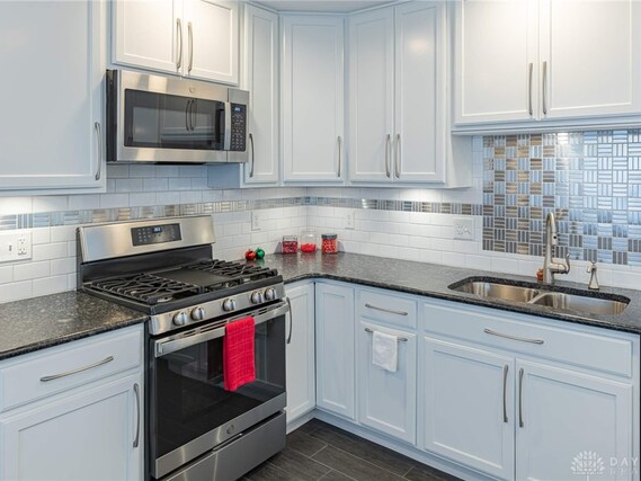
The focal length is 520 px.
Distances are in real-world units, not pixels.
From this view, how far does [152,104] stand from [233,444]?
1.61m

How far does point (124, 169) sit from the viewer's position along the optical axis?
2693 millimetres

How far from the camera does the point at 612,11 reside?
2.15m

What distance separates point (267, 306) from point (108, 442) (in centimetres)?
90

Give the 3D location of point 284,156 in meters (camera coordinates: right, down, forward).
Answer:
(-0.22, -0.51, 3.16)

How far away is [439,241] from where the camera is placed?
3101 mm

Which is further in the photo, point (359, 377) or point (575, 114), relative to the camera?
point (359, 377)

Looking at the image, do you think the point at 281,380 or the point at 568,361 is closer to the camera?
the point at 568,361

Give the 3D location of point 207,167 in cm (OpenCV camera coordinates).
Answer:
(-66, -43, 309)

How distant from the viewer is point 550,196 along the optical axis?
266 cm

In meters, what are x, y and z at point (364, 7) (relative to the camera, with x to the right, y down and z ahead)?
(0.25, -1.34, 3.00)

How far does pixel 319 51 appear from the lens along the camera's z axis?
3.16 metres

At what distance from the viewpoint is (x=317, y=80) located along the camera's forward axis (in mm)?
3166

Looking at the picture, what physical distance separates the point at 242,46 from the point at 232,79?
0.70ft

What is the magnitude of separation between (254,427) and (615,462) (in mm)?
1579

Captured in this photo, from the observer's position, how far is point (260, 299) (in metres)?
2.52

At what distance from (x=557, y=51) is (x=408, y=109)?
2.66ft

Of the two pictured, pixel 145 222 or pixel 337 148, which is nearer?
pixel 145 222

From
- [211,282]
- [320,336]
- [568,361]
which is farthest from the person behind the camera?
[320,336]

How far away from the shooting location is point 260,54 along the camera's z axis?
2994 millimetres

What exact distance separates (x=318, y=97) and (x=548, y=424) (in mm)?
2155

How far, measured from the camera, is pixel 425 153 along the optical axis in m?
2.82

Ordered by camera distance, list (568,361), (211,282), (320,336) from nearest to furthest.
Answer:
(568,361)
(211,282)
(320,336)
